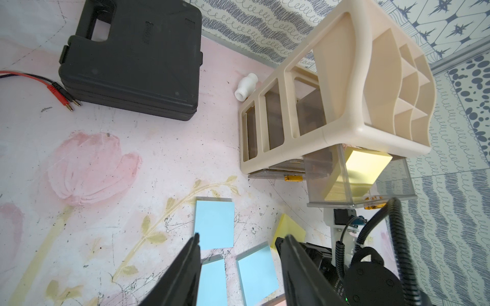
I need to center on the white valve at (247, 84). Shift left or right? right
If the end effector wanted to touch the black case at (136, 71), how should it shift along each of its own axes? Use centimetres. 16.3 cm to the left, 6.7 cm up, 22.8 cm forward
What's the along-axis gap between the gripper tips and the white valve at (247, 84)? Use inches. 14.9 in
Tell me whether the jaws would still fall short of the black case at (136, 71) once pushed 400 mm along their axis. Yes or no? no
